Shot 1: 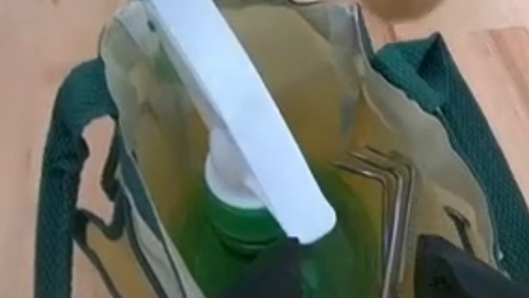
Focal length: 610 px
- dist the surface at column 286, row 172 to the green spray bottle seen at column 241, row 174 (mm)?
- 13 millimeters
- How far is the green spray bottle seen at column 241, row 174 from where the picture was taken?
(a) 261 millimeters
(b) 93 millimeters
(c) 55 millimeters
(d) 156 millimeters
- d
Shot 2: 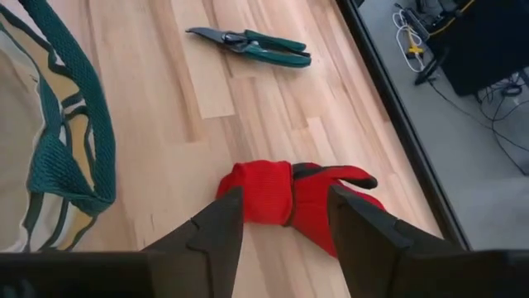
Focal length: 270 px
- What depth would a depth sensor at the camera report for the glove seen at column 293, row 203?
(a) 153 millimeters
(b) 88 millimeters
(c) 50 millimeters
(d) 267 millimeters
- d
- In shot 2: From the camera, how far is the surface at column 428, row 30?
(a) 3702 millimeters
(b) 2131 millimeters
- b
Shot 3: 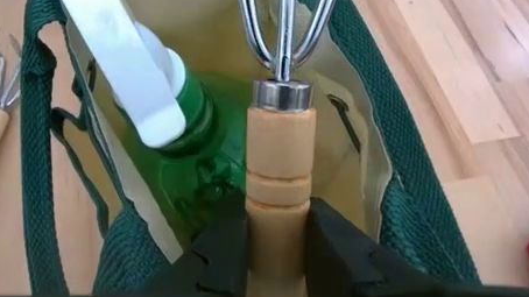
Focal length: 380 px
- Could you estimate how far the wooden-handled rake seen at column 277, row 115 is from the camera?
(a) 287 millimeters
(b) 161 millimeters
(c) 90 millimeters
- c
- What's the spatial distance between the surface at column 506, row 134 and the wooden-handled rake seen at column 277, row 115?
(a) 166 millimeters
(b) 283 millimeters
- b
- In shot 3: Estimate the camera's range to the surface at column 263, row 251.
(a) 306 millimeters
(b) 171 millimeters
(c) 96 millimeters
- c
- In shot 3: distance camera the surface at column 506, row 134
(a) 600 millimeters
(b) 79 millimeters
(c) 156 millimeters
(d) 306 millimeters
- d
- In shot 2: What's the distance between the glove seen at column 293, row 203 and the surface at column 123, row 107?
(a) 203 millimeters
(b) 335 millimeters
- a
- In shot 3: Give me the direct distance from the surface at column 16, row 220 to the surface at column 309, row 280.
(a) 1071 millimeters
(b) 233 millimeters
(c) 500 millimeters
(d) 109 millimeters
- b
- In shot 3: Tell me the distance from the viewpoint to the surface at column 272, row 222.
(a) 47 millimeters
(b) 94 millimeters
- b
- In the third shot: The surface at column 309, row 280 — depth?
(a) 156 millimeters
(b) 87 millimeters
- b
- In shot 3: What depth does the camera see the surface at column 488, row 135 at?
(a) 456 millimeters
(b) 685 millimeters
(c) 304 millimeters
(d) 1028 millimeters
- c
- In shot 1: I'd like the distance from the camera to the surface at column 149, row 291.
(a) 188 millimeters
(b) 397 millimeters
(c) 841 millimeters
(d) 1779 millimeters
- a
